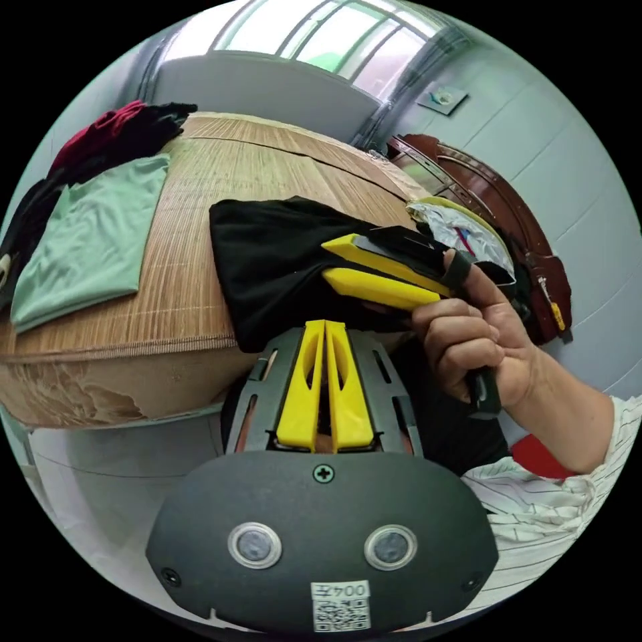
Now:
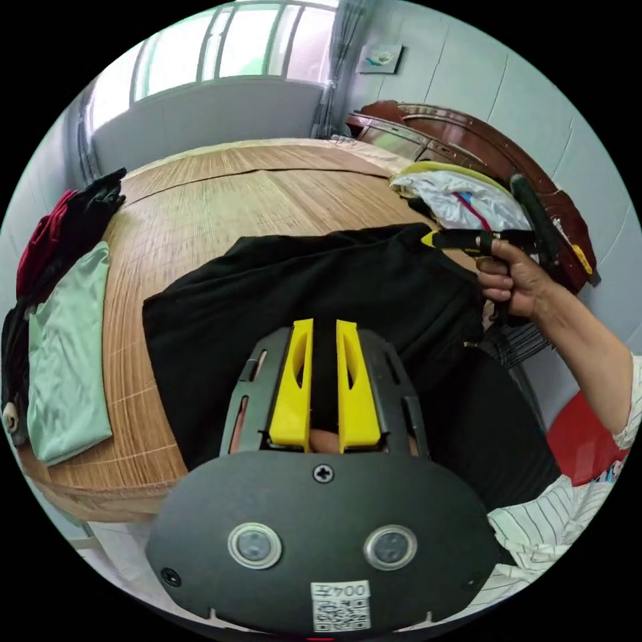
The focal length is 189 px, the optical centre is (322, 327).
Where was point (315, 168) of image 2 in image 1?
[350, 172]
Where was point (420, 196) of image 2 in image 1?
[428, 222]
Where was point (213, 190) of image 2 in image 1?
[268, 156]
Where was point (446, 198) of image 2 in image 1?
[448, 230]
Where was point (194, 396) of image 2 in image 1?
[248, 267]
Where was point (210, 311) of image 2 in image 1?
[274, 225]
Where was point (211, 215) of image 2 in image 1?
[266, 174]
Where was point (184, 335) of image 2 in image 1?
[251, 230]
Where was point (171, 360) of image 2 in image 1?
[235, 241]
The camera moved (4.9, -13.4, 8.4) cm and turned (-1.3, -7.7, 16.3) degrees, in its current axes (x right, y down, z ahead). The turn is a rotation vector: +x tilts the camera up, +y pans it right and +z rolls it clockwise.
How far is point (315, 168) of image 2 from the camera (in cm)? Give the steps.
Match in image 1: (350, 172)
Lens distortion: too large to triangulate
Depth by eye ≈ 67.5 cm
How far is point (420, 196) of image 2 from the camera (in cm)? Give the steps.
Match in image 1: (428, 222)
Lens distortion: too large to triangulate
Depth by eye ≈ 59.5 cm
